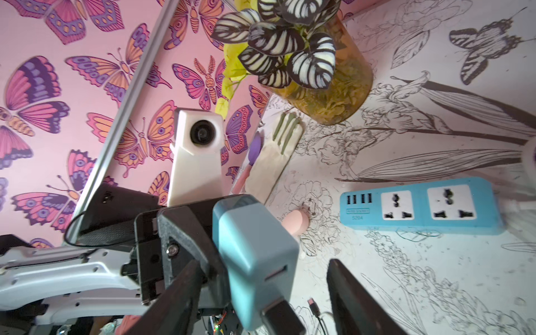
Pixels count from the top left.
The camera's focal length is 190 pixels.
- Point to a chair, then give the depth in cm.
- There isn't a chair in this view.
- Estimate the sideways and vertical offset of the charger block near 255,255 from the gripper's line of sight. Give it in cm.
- Left: 0.4 cm, up: 2.1 cm.
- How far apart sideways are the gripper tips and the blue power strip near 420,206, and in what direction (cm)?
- Right: 18.0 cm.
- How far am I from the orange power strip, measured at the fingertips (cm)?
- This photo doesn't show any orange power strip.
